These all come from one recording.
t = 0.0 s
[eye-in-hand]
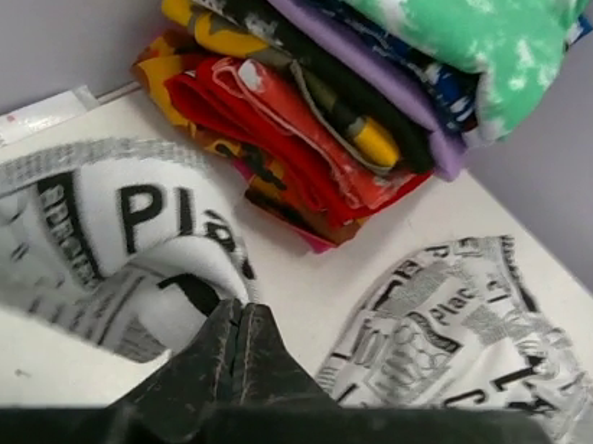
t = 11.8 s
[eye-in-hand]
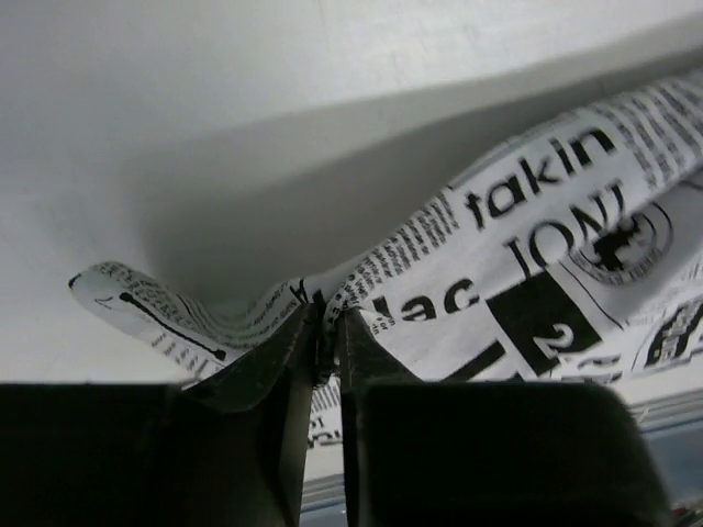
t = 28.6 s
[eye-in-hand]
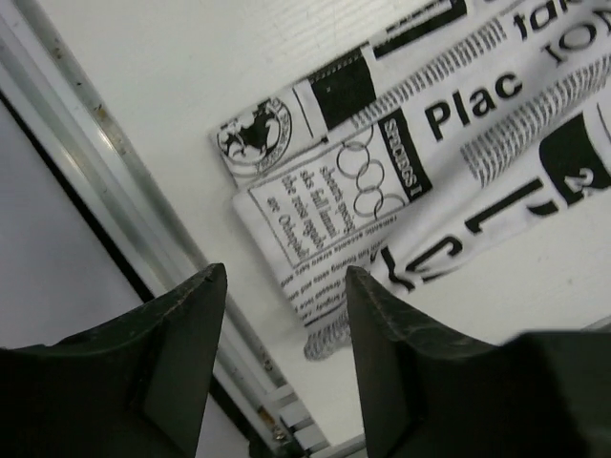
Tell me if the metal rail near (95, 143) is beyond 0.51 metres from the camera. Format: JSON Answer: {"estimate": false}
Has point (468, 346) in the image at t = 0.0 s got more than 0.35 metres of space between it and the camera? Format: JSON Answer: {"estimate": true}
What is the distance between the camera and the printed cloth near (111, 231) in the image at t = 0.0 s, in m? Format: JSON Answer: {"estimate_m": 0.160}
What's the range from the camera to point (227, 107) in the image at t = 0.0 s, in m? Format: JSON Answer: {"estimate_m": 0.516}
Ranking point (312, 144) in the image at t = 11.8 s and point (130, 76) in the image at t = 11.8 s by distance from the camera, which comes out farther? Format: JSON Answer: {"estimate": "point (312, 144) in the image at t = 11.8 s"}
